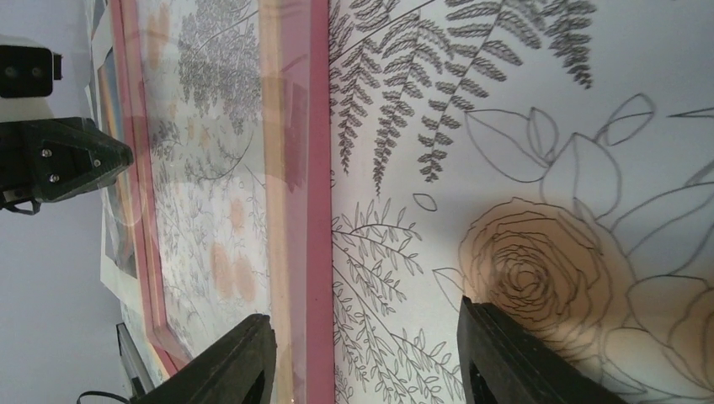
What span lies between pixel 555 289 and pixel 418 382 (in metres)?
0.06

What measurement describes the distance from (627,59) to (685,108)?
0.01 m

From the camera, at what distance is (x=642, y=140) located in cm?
6.7

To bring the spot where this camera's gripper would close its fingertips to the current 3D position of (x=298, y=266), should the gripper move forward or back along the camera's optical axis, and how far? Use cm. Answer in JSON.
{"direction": "forward", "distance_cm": 4.1}

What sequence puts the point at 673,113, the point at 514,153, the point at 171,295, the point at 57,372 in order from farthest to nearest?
the point at 57,372, the point at 171,295, the point at 514,153, the point at 673,113

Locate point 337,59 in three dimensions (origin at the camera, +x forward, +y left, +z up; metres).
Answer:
(0.131, 0.008, 0.053)

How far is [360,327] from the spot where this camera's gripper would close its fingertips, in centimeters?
4.5

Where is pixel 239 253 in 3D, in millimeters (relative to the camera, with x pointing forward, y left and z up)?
(221, 73, -30)

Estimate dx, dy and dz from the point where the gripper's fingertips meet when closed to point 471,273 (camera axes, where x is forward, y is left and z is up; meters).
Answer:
(0.003, -0.029, 0.015)

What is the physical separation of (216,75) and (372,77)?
0.452 feet

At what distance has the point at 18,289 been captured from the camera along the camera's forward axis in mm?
674

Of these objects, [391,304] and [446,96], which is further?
[391,304]

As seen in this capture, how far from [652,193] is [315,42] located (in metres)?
0.11

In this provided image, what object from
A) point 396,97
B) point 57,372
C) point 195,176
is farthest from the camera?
point 57,372

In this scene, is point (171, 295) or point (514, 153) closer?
point (514, 153)

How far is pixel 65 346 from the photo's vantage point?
734 mm

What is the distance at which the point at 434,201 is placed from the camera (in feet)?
0.34

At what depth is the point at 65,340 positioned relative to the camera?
73.3 cm

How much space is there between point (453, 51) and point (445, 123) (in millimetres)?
19

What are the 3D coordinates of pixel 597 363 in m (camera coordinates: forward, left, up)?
(0.077, -0.051, -0.034)

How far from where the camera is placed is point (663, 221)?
0.215ft

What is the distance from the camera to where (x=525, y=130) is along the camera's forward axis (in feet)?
0.27

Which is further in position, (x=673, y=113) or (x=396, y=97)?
(x=396, y=97)

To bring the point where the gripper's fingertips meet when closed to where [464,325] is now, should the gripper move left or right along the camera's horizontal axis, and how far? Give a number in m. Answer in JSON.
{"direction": "right", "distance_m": 0.026}

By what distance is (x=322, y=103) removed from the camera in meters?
0.14

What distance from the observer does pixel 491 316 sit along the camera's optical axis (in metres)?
0.08

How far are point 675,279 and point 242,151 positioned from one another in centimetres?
18.8
